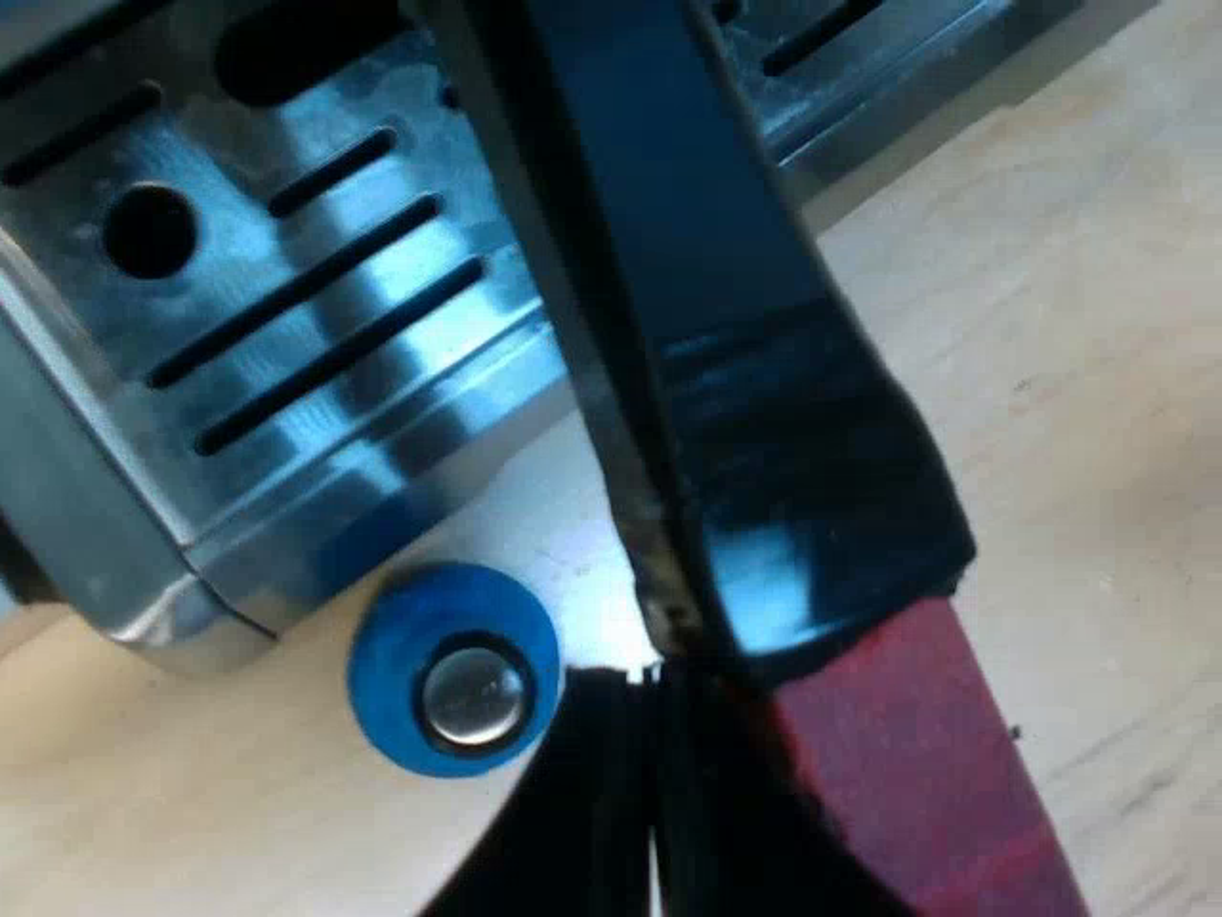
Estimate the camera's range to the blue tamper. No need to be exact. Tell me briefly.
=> Looks like 26 centimeters.
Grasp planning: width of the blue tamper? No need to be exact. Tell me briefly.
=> Somewhere near 5 centimeters.
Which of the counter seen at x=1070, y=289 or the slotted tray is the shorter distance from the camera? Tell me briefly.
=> the slotted tray
